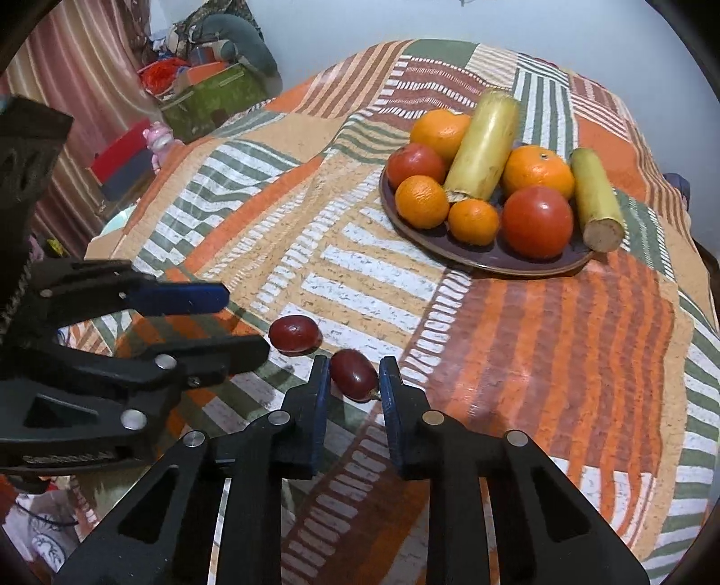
(1) How far back from the lens is the point at (550, 178)? Answer in centimeters. Just the number.
Solution: 14.8
(2) How far back from the lens is the point at (145, 267)? Answer in centimeters. Just the number.
Solution: 24.6
(3) How far back from the lens is the point at (319, 227)? Answer in centimeters. Just the number.
Solution: 19.0
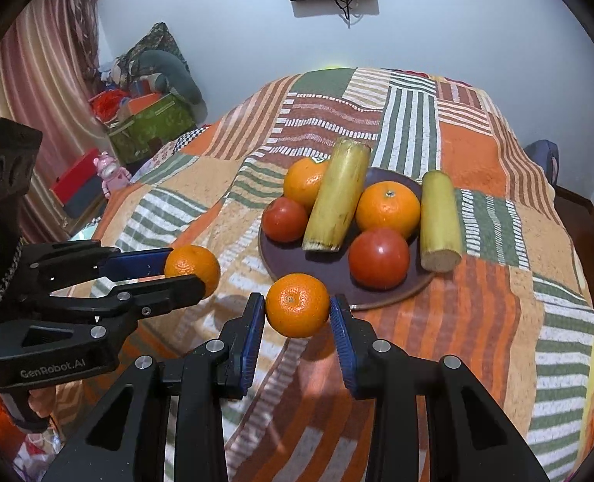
(4) How far back from the lens is the point at (284, 140)? Answer in centimeters. Just the number.
Solution: 39.4
(5) How far back from the lens is the point at (337, 118)? Answer in centimeters. Just the number.
Solution: 38.2
(6) How far back from the lens is the point at (424, 381)? Answer in centimeters. Just the number.
Solution: 6.0
